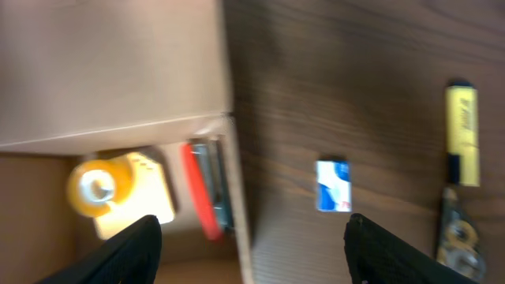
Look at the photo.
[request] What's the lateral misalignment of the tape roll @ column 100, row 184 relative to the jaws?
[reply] Left by 15 centimeters
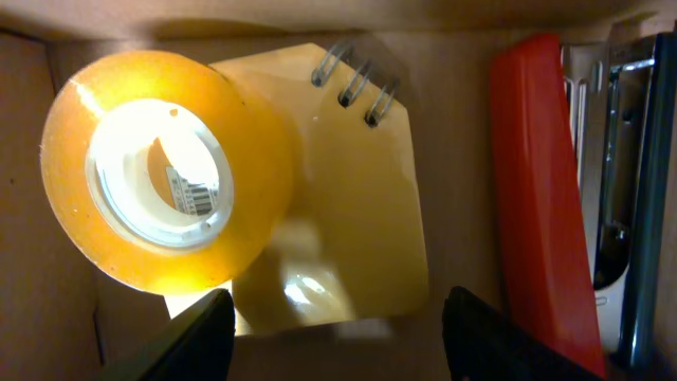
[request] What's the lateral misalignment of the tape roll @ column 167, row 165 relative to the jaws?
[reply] Left by 4 centimeters
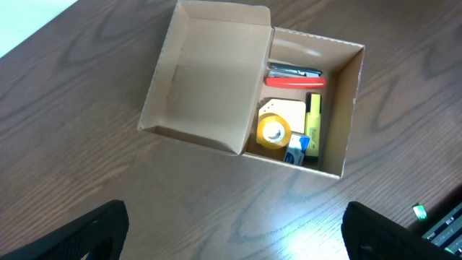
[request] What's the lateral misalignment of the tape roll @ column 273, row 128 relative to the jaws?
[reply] Right by 7 centimeters
